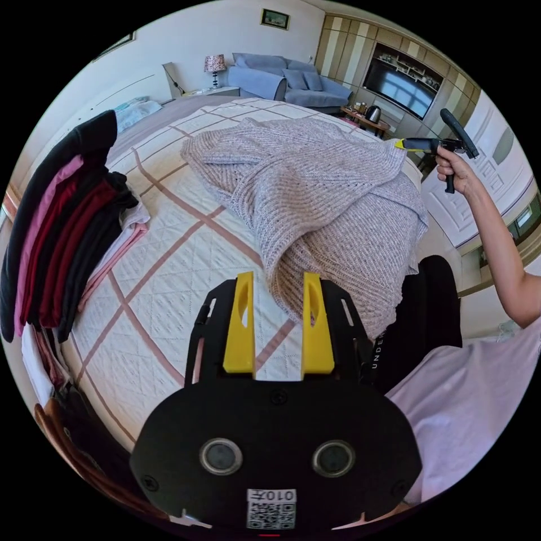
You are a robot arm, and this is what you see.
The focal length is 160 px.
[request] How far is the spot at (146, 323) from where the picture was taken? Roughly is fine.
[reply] roughly 18 centimeters
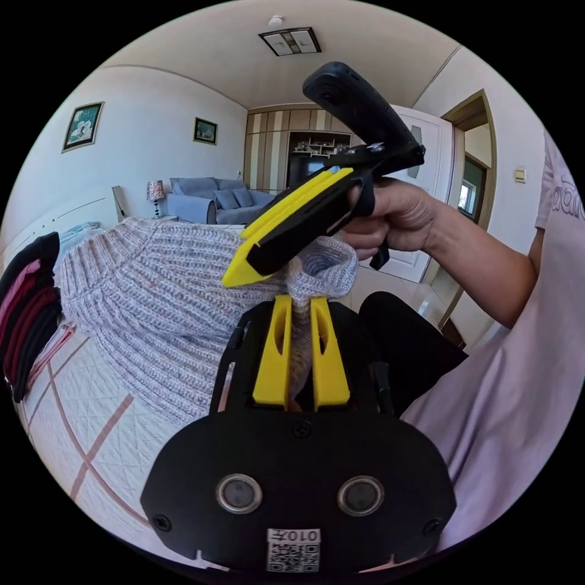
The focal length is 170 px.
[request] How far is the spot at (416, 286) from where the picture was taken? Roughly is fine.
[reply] roughly 190 centimeters
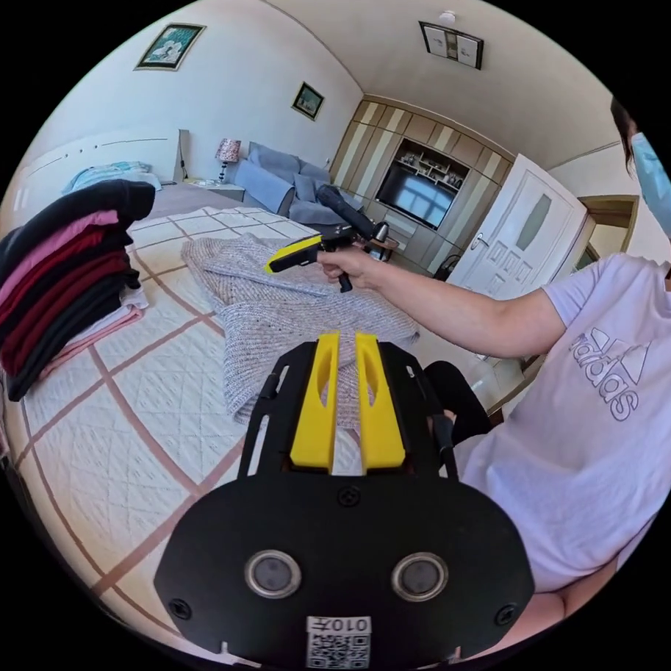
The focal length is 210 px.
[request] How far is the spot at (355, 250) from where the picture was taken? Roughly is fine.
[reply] roughly 37 centimeters
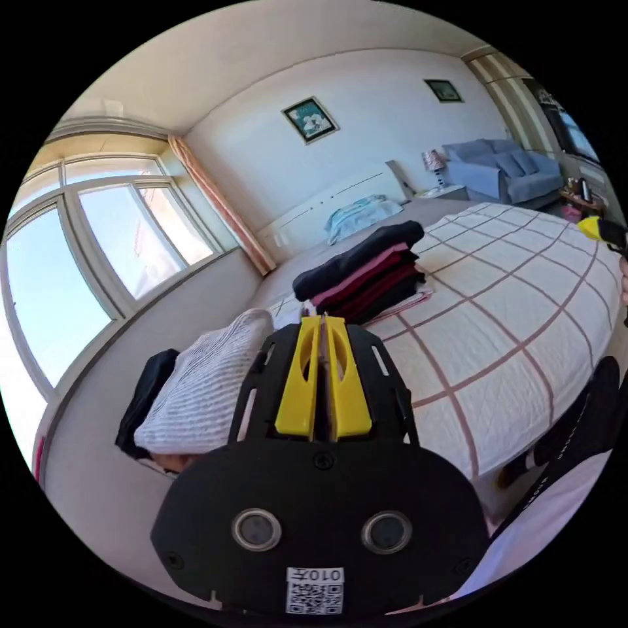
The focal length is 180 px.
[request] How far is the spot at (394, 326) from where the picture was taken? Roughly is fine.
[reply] roughly 51 centimeters
